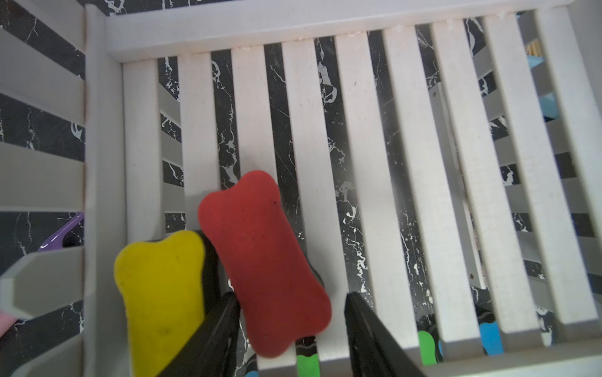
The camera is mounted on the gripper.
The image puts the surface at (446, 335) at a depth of 103 millimetres.
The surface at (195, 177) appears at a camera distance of 109 millimetres.
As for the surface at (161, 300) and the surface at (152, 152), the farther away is the surface at (152, 152).
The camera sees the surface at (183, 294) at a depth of 87 millimetres.
